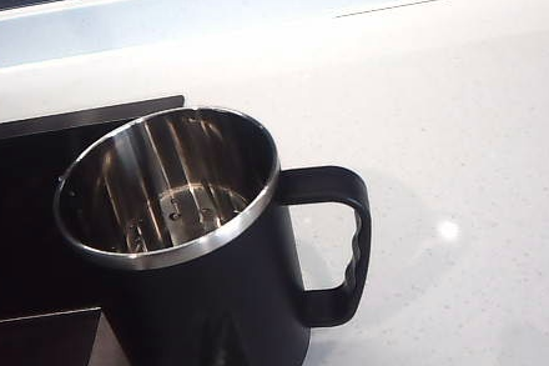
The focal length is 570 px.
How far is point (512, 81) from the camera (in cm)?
41.2
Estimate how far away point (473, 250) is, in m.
0.294
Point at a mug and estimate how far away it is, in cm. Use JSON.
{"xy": [171, 205], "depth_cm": 25.1}
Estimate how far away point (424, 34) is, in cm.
48.9
